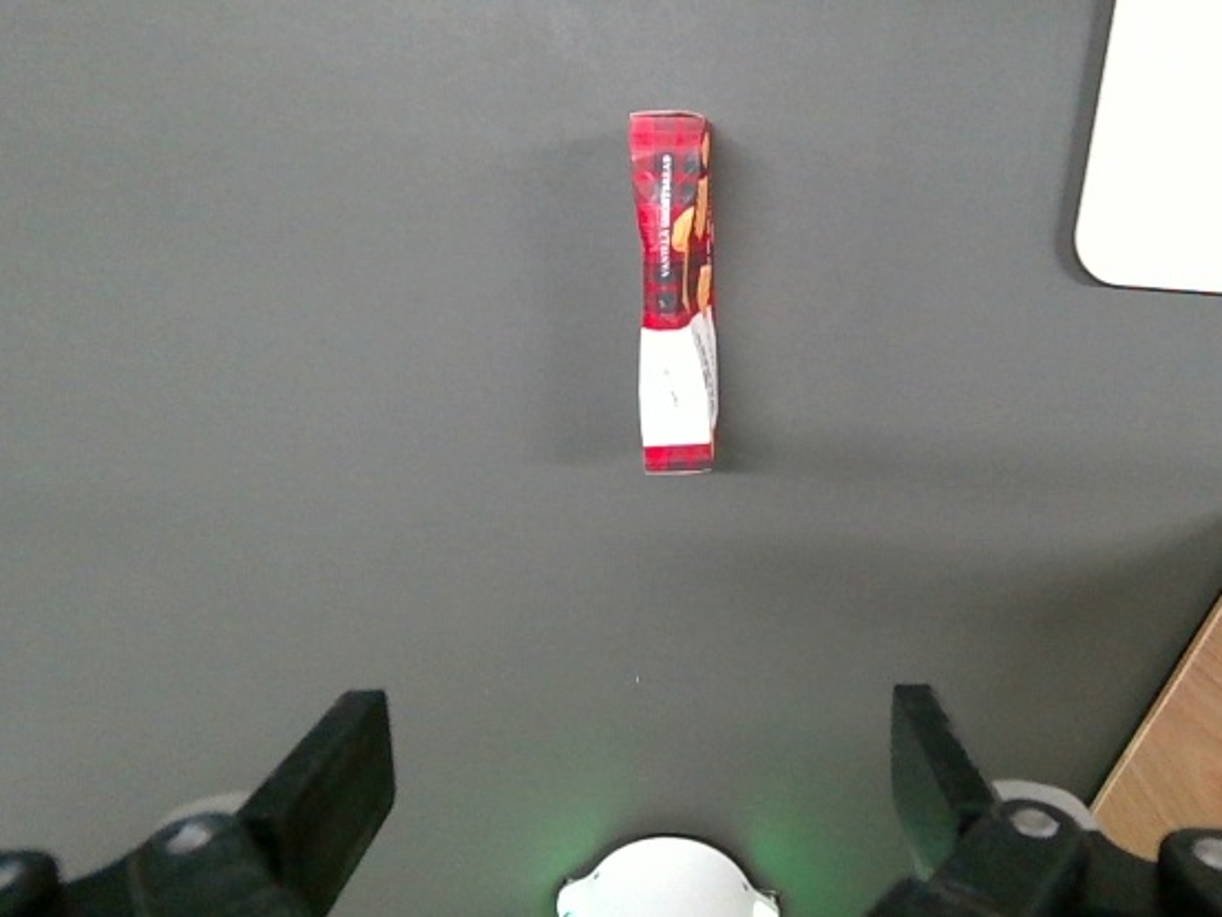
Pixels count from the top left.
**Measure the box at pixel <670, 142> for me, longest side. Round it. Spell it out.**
Twenty-one centimetres.

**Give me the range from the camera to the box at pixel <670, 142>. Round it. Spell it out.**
Forty-eight centimetres.

